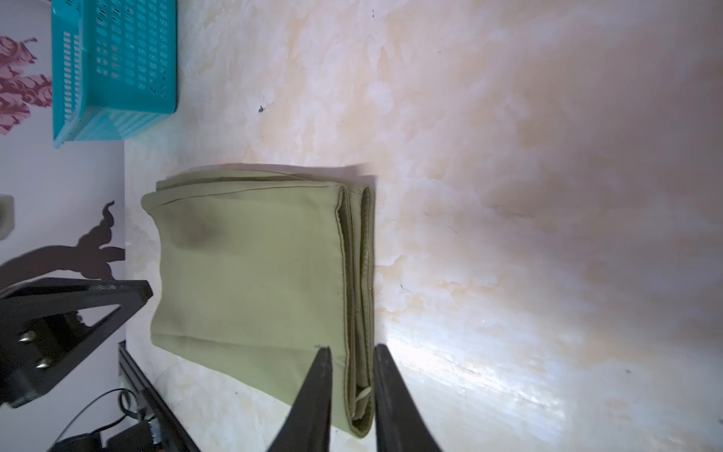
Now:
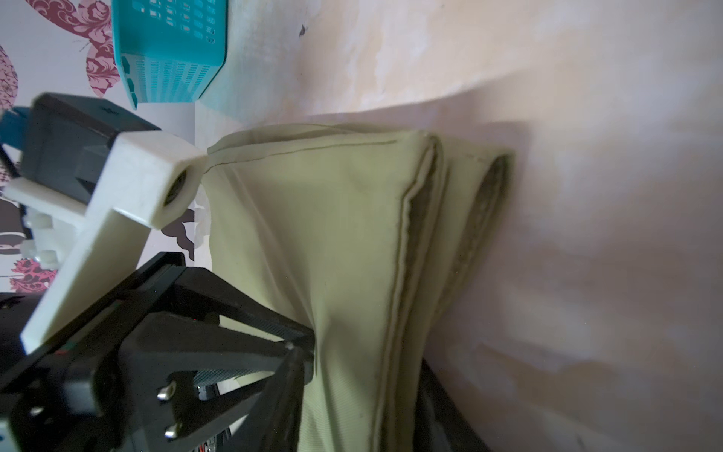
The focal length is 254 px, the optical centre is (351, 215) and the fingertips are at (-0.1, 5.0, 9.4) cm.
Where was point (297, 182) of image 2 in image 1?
[268, 205]
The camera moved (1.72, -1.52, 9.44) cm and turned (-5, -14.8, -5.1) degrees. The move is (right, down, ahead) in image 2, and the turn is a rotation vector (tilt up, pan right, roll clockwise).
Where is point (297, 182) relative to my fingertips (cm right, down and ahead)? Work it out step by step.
Same point in image 1: (268, 205)
Lens distortion: small
Corrected for the turn = (268, 205) rotated by (5, 14.8, 5.1) degrees = (338, 179)
Shift in x = 338 − 297 = 41 px
Pixels from centre = 338 − 351 = -13 px
Depth = (focal length × move right − pixels from centre × move ahead) ÷ shift = (254 × 1.72 − (-13) × 9.44) ÷ 41 = (436.88 − (-122.72)) ÷ 41 = 559.6 ÷ 41 = 13.6 cm
Right of the camera ≈ -2.9 cm
Down from the camera ≈ -1.6 cm
Offset = (right, down, depth) − fingertips = (-2.9, -1.6, 13.6) − (-0.1, 5.0, 9.4) = (-2.8, -6.6, 4.2) cm
Between the fingers? no
